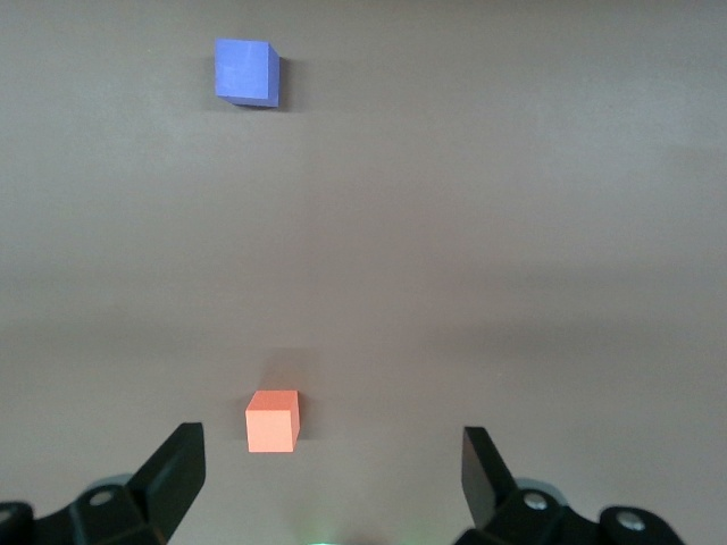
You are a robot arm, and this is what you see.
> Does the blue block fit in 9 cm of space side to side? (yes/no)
Yes.
